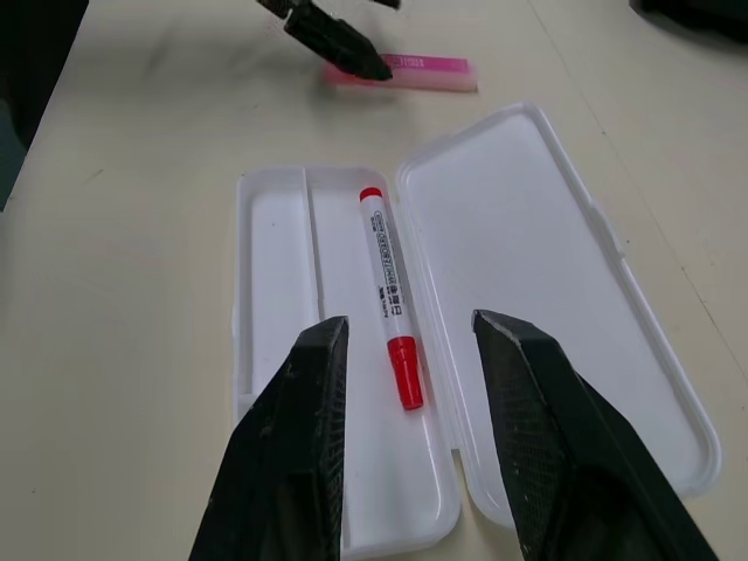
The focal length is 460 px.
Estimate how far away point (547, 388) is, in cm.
6.8
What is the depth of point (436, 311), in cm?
22.5
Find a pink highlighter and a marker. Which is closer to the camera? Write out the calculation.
Pink highlighter: pixel (416, 73), depth ≈ 33.1 cm
Marker: pixel (401, 341), depth ≈ 21.7 cm
Comparison: 21.7 < 33.1
Closer: marker
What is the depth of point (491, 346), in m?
0.093
